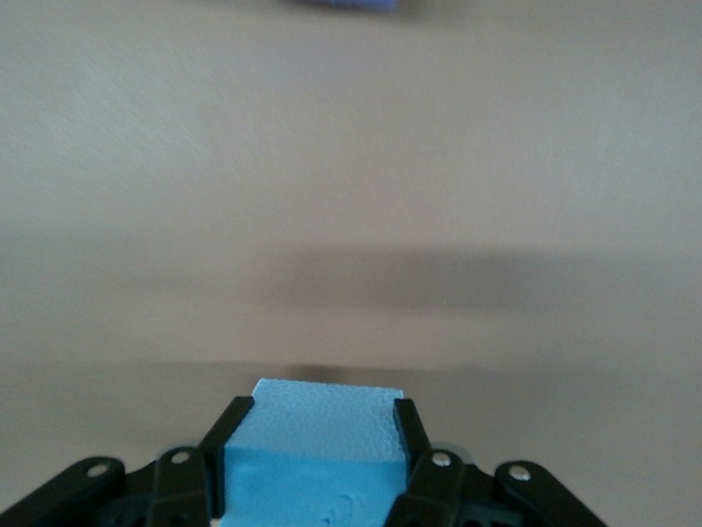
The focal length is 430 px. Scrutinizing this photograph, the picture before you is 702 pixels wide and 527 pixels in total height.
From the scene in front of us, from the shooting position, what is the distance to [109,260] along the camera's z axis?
0.201 metres

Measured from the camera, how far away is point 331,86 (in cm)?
19.5

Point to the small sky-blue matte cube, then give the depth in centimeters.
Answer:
(317,439), 12.9 centimeters

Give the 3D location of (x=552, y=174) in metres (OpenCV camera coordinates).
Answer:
(0.098, -0.045, 0.209)

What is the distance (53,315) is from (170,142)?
102 mm

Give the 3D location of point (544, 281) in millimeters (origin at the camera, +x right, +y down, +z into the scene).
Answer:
(98, 8, 217)

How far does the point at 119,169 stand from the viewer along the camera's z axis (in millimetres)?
195

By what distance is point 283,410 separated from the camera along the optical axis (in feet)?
0.477

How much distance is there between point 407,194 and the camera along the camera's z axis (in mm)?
206

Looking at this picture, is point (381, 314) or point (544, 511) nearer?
point (544, 511)

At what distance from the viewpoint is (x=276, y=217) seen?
8.00 inches

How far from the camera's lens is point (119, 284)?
20.3cm

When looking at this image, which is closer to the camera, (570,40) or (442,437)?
(570,40)

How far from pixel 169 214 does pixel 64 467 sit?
0.143 metres

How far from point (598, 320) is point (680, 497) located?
0.123m

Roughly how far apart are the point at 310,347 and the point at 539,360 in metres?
0.121

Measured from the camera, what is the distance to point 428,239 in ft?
0.689

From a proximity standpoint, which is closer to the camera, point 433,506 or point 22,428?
point 433,506
